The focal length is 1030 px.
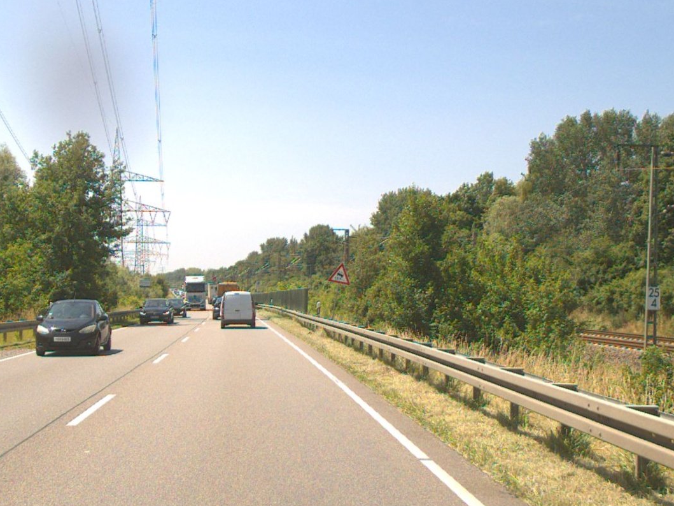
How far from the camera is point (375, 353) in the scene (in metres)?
24.3

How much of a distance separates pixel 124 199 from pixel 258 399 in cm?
4511

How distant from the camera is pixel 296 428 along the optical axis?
37.9 ft

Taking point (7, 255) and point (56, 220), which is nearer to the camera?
point (7, 255)

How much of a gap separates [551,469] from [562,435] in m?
1.38

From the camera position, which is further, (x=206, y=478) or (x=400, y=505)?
(x=206, y=478)

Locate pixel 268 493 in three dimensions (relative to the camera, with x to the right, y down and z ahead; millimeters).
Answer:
(-529, 1769, 7872)

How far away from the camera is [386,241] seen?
147ft

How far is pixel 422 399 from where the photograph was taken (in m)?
14.1

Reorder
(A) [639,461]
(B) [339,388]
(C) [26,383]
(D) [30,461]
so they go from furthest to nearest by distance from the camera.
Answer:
(C) [26,383], (B) [339,388], (D) [30,461], (A) [639,461]

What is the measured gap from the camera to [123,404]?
46.8 feet

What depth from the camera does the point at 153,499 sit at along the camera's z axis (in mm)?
7568

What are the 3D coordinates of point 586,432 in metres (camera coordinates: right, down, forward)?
(2.43, 1.67, 10.17)

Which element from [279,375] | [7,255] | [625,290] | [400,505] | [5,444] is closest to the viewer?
[400,505]

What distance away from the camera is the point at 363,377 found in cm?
1893

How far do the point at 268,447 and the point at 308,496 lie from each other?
2.49 meters

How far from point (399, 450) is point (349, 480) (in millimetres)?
1694

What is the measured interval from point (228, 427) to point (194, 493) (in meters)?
3.95

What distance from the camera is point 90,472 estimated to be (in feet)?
28.2

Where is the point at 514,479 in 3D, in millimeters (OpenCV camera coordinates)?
(1418, 1731, 8302)

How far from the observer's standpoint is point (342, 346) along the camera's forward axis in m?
28.9

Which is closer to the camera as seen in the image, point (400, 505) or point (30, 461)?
point (400, 505)

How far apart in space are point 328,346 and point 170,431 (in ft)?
59.0
